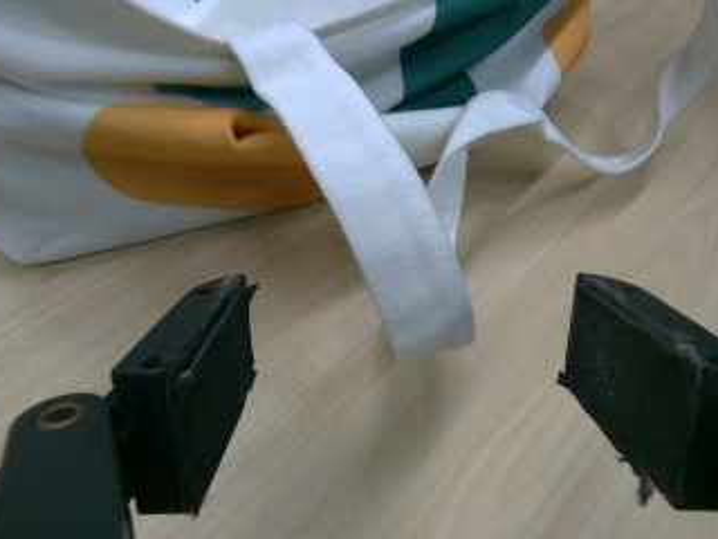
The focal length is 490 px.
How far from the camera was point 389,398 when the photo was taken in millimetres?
172

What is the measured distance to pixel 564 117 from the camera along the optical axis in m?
0.303

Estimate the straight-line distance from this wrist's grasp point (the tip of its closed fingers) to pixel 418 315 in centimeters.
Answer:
1.3

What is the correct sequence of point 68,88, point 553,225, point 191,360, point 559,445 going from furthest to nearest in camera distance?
1. point 553,225
2. point 559,445
3. point 68,88
4. point 191,360

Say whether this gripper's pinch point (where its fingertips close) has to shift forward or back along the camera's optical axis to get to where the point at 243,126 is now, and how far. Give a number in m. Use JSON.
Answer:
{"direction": "forward", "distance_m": 0.033}

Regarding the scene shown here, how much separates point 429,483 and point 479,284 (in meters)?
0.088

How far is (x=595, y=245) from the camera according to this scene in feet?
0.777

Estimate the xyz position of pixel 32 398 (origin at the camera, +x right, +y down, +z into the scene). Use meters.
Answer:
(-0.104, 0.041, 0.156)

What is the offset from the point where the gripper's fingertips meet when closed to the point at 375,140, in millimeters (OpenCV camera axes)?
(-9, -38, 8)

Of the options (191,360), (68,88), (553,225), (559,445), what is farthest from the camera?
(553,225)

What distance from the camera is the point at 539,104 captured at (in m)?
0.216

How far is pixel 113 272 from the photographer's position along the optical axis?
18.8cm

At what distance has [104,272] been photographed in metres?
0.188

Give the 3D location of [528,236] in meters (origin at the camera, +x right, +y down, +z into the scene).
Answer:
(0.082, -0.016, 0.233)

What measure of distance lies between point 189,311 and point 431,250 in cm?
6.0

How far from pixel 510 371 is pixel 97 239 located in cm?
16.5

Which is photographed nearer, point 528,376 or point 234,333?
point 234,333

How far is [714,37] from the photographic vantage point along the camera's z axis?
23.7cm

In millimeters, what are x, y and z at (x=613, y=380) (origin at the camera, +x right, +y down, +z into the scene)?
(45, 19, 84)

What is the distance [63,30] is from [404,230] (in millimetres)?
106

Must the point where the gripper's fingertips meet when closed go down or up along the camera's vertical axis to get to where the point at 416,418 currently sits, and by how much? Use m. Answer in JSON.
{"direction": "down", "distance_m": 0.046}

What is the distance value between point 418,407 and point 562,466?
0.053m

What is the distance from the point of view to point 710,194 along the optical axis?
0.896 ft

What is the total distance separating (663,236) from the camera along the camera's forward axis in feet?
0.813

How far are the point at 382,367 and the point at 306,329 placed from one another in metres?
0.032

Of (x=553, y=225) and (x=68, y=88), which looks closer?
(x=68, y=88)

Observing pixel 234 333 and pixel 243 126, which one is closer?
pixel 234 333
